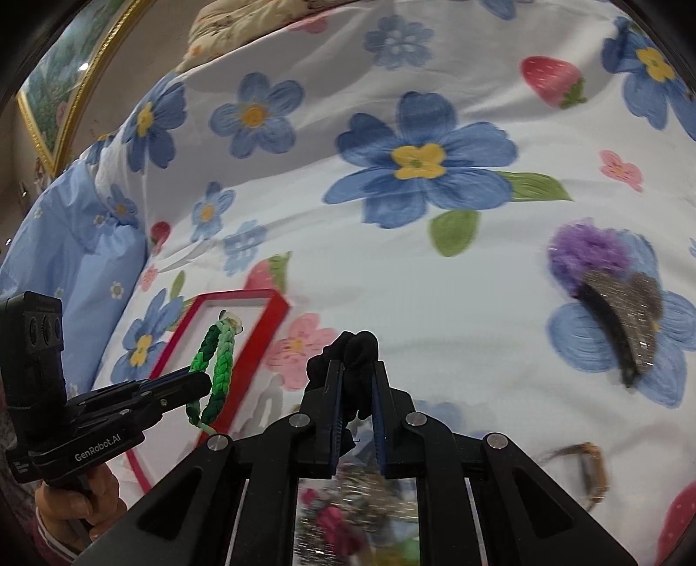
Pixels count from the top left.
the spot at pixel (296, 350) distance from viewpoint = 25 centimeters
Euclidean the spot at pixel (157, 469)–the spot at pixel (296, 350) = 26 centimeters
distance from camera to the spot at pixel (309, 139) = 39 centimeters
line length the spot at pixel (248, 85) to the spot at pixel (286, 124) = 11 centimeters
